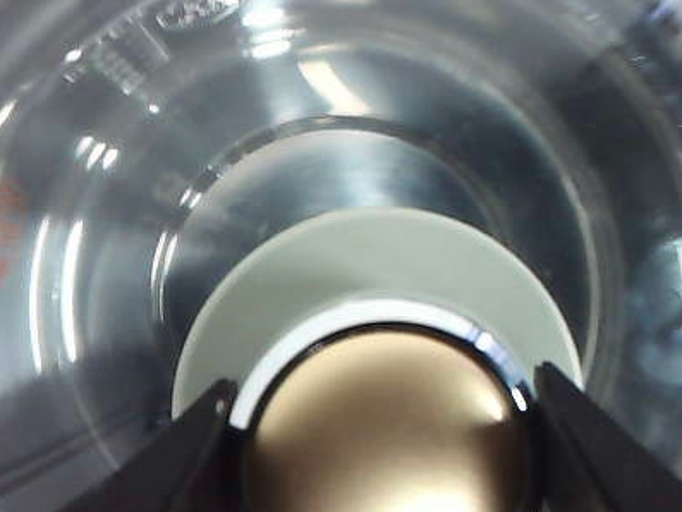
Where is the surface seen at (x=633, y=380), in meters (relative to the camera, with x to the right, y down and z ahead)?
(0.096, 0.041, 0.253)

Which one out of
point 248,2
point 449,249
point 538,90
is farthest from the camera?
point 538,90

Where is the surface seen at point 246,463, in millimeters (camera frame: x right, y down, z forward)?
(-12, 25, 100)

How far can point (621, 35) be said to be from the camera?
199mm

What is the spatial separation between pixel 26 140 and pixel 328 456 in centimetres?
13.6

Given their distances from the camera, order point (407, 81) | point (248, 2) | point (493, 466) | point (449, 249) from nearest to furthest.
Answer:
point (493, 466) < point (449, 249) < point (248, 2) < point (407, 81)

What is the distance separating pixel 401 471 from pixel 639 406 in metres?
0.165

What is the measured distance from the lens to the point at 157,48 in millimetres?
221

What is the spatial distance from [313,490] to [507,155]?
202mm

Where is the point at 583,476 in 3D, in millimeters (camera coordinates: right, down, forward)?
(26, 24, 84)

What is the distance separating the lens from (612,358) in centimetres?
26.8

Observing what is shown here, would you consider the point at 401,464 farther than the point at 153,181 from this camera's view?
No

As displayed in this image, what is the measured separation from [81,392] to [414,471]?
17.3 centimetres

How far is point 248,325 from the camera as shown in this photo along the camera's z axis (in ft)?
0.436

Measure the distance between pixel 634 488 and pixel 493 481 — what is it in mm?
22

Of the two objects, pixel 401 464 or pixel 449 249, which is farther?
pixel 449 249

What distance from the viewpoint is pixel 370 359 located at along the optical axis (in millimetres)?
109

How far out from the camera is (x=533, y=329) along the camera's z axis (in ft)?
0.450

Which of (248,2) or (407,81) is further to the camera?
(407,81)

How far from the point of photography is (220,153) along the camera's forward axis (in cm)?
28.3

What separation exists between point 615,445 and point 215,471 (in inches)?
1.85

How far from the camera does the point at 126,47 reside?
210 millimetres

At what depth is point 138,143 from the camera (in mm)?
253
